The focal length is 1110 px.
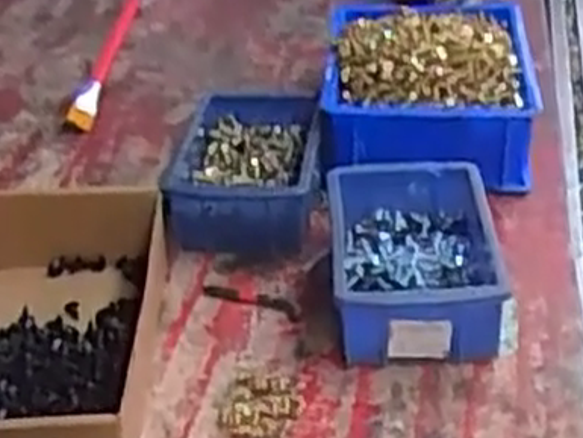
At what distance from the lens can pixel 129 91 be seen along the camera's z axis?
0.95 metres

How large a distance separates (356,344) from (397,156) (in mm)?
158

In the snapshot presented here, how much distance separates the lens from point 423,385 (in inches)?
24.36

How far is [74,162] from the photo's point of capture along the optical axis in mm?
837

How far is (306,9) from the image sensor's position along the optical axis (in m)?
1.11

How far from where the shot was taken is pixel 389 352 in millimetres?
624

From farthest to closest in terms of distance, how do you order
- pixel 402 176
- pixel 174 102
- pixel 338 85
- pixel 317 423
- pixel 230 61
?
pixel 230 61
pixel 174 102
pixel 338 85
pixel 402 176
pixel 317 423

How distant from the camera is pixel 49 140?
0.88 meters

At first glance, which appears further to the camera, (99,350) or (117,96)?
(117,96)

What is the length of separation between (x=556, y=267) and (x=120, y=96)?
0.42 m

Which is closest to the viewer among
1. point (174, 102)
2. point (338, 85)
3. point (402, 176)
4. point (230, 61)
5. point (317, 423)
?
point (317, 423)

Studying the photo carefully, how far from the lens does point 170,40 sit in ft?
3.33

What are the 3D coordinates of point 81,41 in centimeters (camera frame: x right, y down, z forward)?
(-19.8, -16.7, 102.9)

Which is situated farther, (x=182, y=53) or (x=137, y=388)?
(x=182, y=53)

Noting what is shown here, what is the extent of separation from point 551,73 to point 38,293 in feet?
1.57

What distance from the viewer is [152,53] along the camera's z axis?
39.44 inches

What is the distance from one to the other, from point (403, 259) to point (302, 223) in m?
0.08

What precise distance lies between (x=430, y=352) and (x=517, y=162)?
0.19 metres

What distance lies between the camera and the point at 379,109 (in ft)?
2.50

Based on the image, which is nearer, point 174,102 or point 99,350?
point 99,350

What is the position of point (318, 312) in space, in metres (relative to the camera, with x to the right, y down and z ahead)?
(0.016, 0.056, 0.669)

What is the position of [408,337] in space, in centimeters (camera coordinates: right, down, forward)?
(6.4, 6.5, 61.8)

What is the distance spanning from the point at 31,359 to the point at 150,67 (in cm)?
41.2
